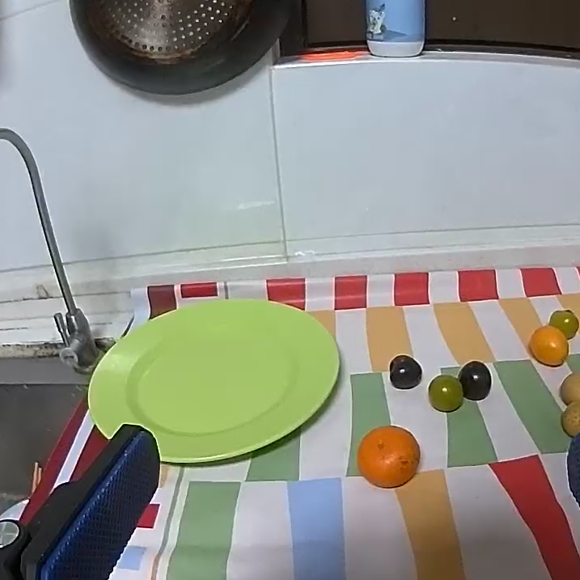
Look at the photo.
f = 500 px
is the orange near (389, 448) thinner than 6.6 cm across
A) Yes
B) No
A
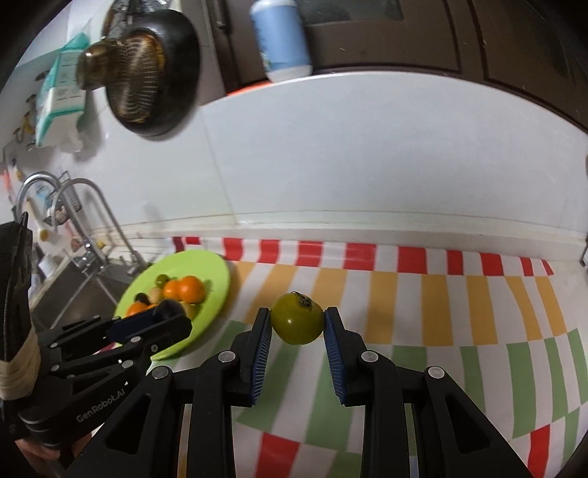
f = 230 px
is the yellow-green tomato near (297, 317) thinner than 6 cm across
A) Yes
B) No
A
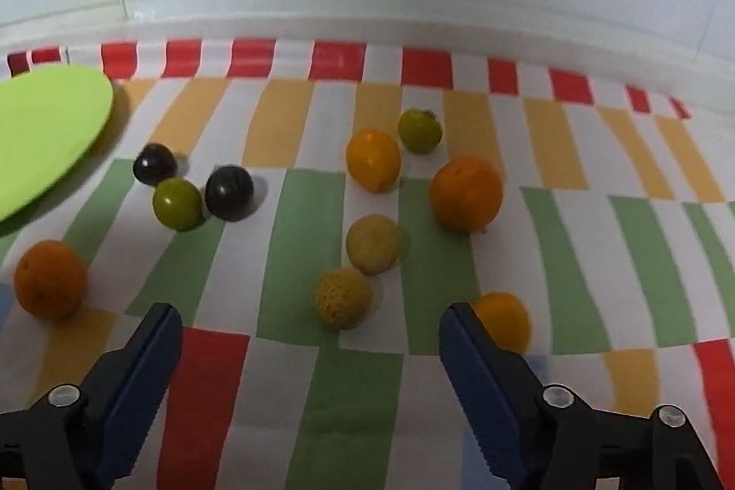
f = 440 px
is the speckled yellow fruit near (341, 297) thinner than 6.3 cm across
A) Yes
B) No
A
